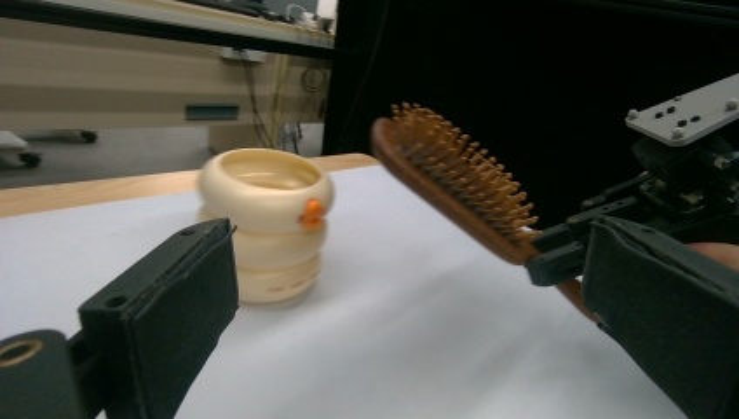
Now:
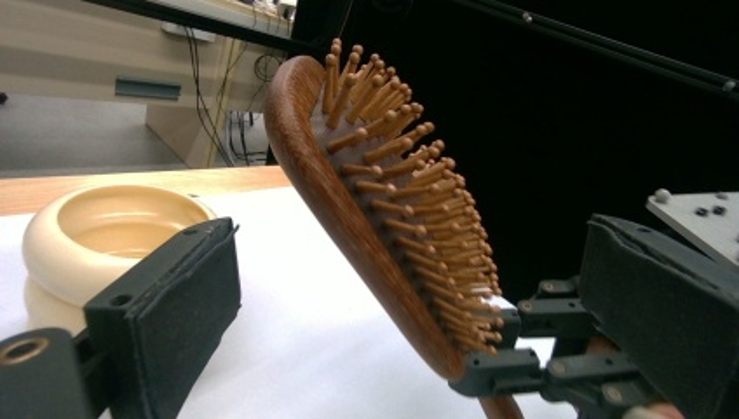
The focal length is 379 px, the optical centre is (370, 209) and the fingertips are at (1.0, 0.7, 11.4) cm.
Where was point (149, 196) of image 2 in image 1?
[265, 160]
